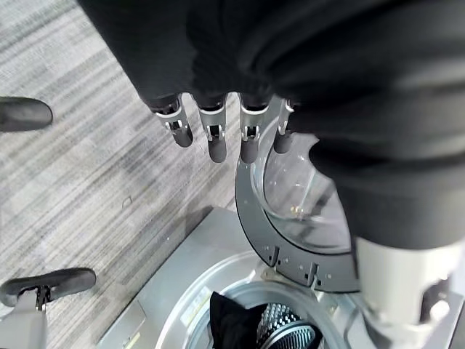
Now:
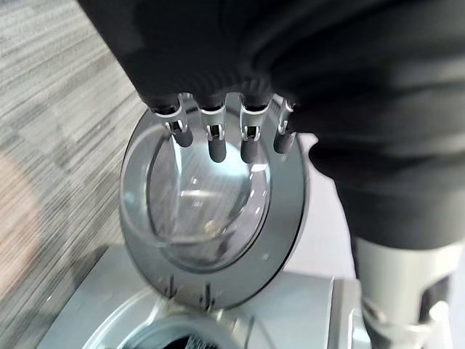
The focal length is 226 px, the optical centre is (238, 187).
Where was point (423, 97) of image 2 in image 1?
on the gripper
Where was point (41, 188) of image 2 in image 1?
[176, 150]
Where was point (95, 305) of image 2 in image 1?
[205, 254]
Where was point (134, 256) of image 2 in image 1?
[245, 222]
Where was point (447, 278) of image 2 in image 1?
on the gripper
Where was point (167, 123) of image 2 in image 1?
on the gripper
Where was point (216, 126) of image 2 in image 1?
on the gripper
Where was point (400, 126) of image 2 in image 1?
on the gripper
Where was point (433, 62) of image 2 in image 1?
on the gripper
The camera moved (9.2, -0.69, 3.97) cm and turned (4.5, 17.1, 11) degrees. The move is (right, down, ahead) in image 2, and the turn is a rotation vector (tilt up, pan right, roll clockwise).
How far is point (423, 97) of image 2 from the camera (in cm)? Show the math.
Match in image 1: it moves with the camera, so can't triangulate
Depth by eye ≈ 4.4 cm
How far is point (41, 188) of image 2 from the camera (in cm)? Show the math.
Match in image 1: (176, 150)
Lens distortion: small
With the camera's turn undone = (176, 150) rotated by (-4.5, -17.1, -11) degrees = (90, 185)
Parallax in x = 90 - 41 = 49 px
Pixels from centre = 90 - 238 = -148 px
Depth = (focal length × move right - pixels from centre × move ahead) / parallax = (226 × 9.2 - (-148) × 3.97) / 49 = (2079.2 - (-587.56)) / 49 = 2666.76 / 49 = 54.4 cm
